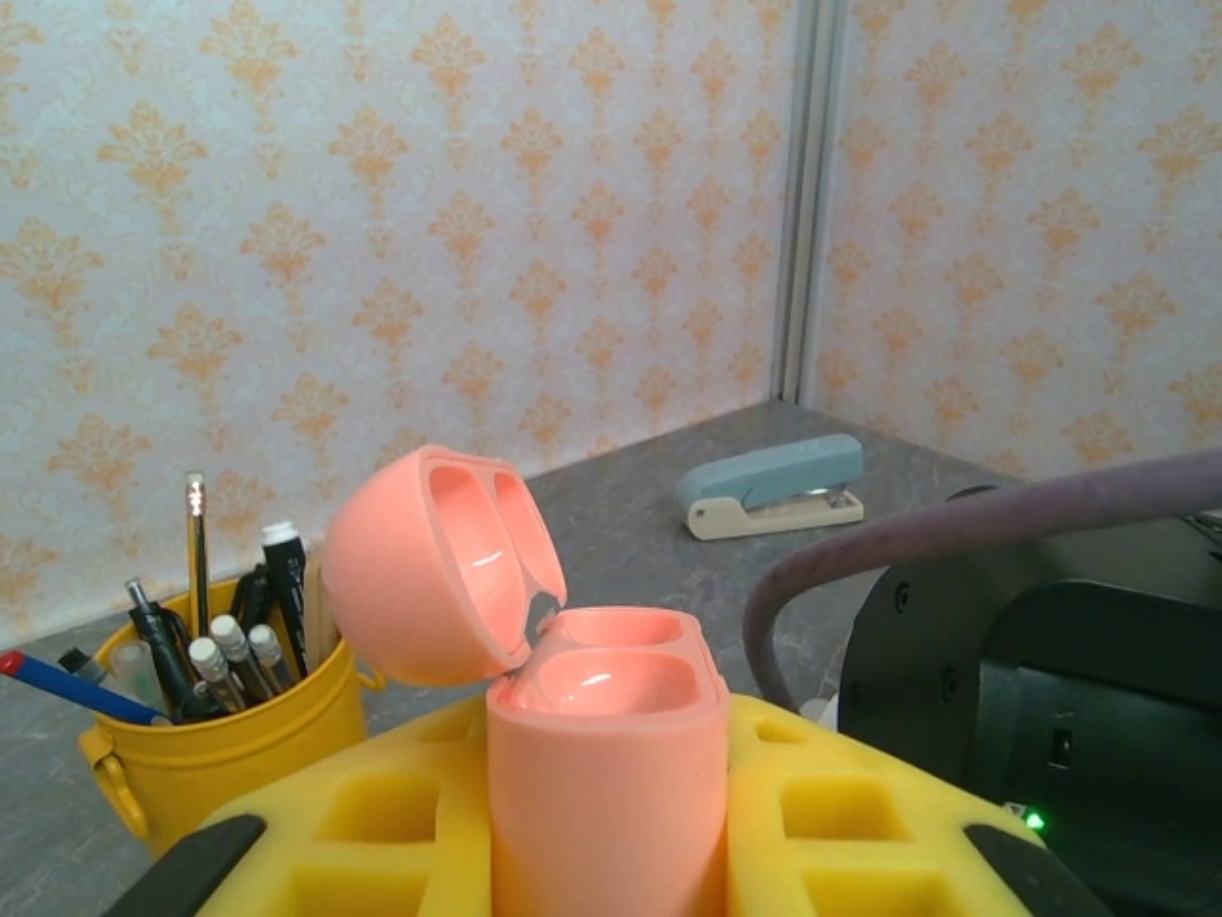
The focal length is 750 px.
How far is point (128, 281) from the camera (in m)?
0.484
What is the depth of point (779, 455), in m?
0.587
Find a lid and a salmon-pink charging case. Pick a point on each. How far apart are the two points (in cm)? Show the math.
Lid: at (440, 554), depth ≈ 5.8 cm
Salmon-pink charging case: at (631, 749), depth ≈ 5.6 cm
Difference across the image ≈ 2.0 cm
Depth difference = 5.8 - 5.6 = 0.2 cm
Distance = √(difference across the image² + depth difference²) = √(2.0² + 0.2²) = 2.0 cm
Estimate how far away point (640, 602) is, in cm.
51.0
